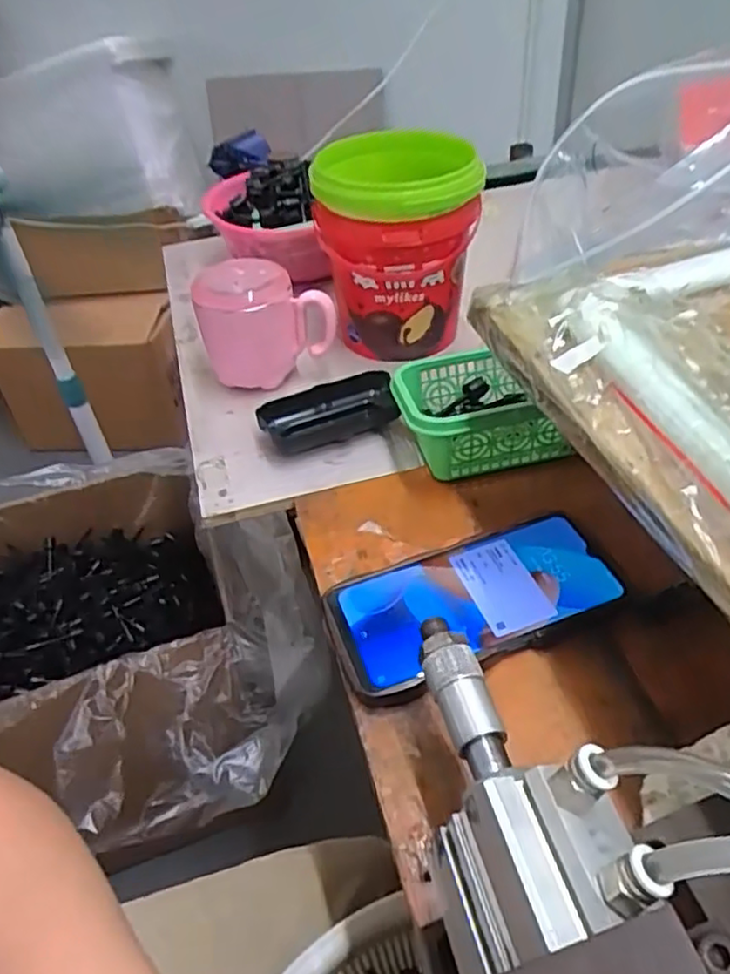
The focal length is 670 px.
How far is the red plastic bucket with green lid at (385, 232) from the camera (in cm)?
57.6
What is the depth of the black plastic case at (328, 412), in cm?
52.4
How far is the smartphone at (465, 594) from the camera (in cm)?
38.7
